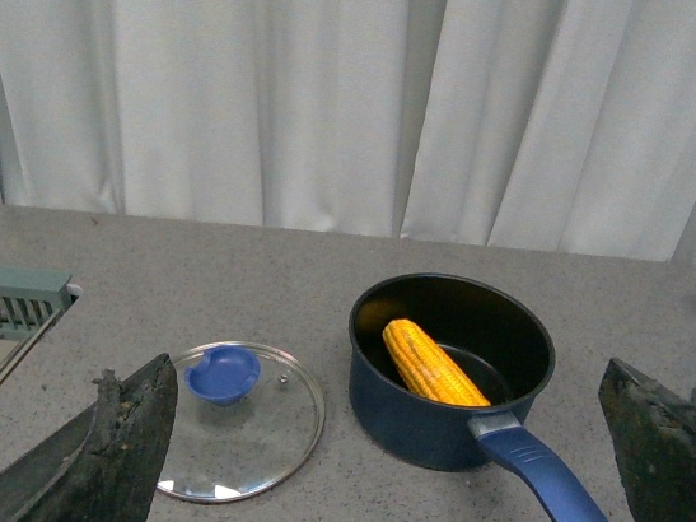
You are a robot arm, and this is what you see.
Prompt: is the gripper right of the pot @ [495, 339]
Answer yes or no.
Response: No.

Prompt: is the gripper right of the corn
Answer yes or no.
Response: No.

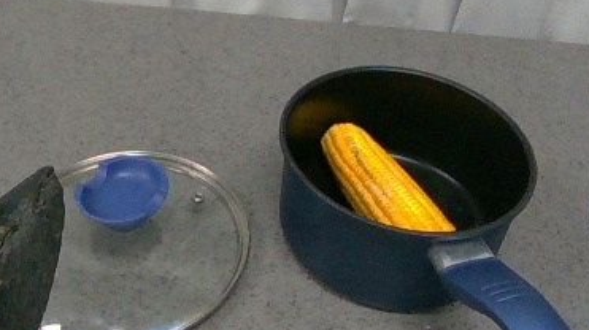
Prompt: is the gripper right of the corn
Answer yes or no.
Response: No.

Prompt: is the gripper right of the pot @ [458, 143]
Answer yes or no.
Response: No.

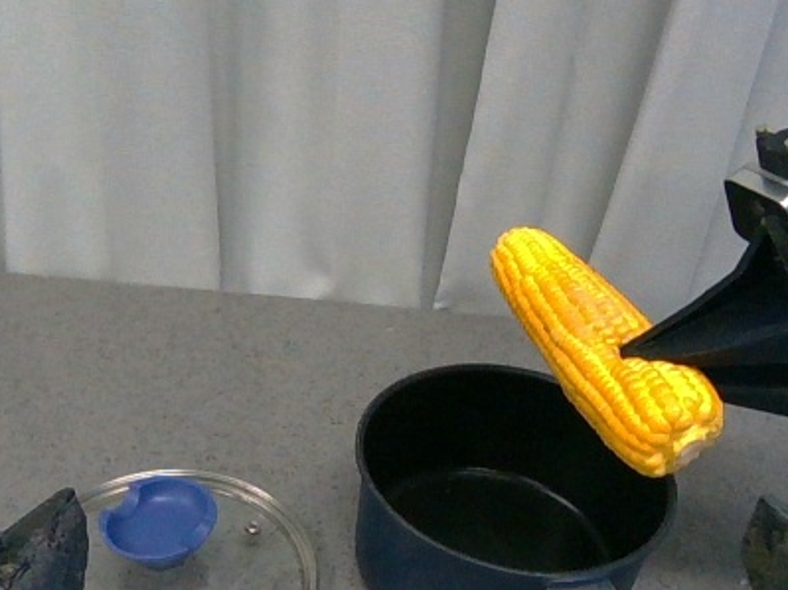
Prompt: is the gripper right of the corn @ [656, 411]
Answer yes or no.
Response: No.

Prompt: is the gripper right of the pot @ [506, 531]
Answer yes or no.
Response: No.

